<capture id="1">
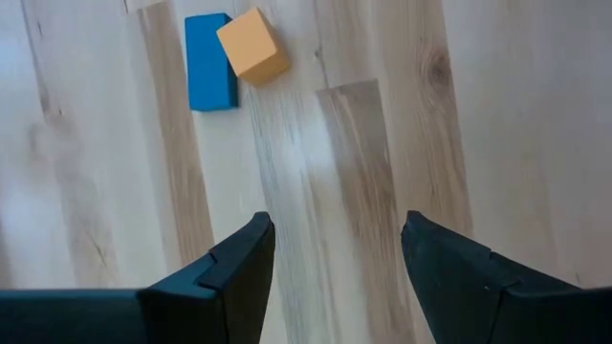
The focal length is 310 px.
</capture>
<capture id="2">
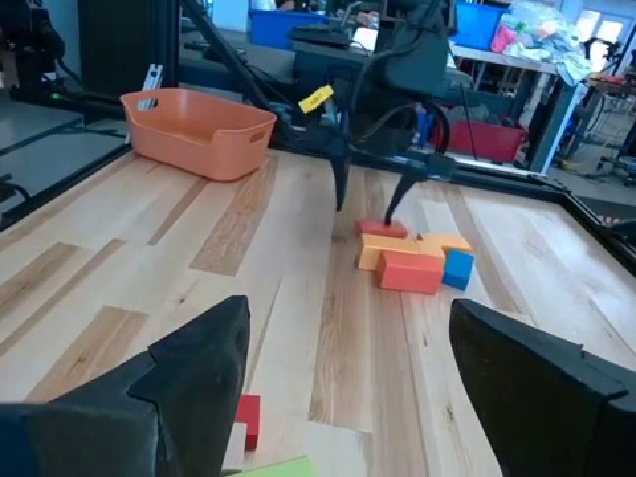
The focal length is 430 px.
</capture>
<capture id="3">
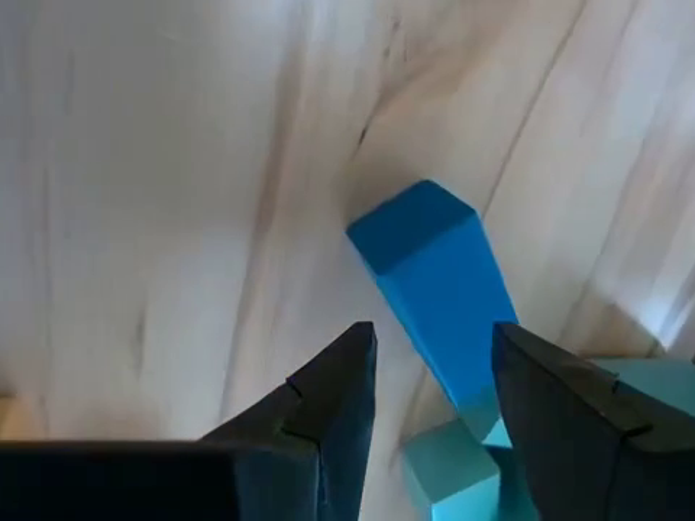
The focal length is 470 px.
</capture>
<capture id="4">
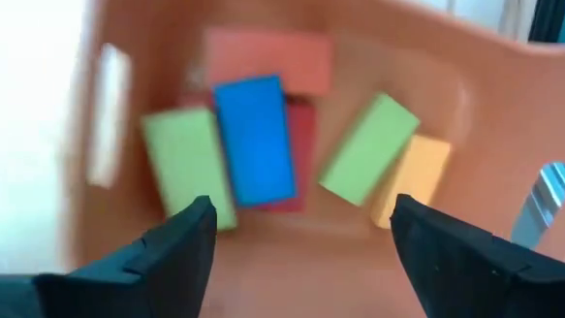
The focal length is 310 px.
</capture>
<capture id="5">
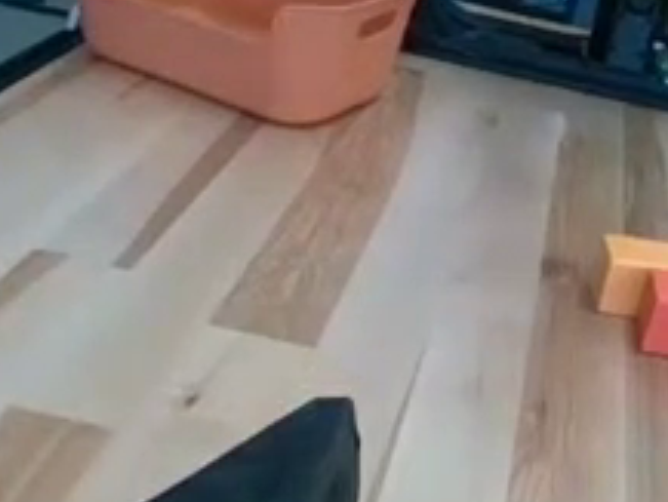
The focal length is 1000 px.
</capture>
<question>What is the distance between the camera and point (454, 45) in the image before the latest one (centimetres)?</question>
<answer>The depth is 16.3 centimetres.</answer>
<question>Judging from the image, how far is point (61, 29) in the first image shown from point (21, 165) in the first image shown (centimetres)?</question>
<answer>approx 11.6 centimetres</answer>
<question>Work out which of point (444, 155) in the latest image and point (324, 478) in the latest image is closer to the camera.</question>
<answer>Should be point (324, 478) in the latest image.</answer>
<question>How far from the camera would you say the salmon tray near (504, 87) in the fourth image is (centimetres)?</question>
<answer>About 17.5 centimetres.</answer>
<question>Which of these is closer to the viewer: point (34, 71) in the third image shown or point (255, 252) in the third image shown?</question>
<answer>It looks like point (34, 71) in the third image shown is nearer.</answer>
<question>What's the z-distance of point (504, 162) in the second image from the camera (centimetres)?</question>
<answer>Roughly 314.0 centimetres.</answer>
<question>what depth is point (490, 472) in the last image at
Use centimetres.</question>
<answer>Maybe 36.3 centimetres.</answer>
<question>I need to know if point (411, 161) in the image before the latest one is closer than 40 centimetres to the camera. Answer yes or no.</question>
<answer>yes</answer>
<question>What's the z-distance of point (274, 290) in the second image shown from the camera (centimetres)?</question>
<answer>About 40.6 centimetres.</answer>
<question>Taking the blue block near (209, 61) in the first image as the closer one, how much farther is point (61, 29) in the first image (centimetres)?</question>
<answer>Roughly 3.8 centimetres farther from the camera.</answer>
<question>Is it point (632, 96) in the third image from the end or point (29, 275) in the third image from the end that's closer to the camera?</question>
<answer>Point (29, 275) in the third image from the end is nearer the lens.</answer>
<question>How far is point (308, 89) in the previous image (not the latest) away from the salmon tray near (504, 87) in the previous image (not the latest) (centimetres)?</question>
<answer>approx 11.1 centimetres</answer>
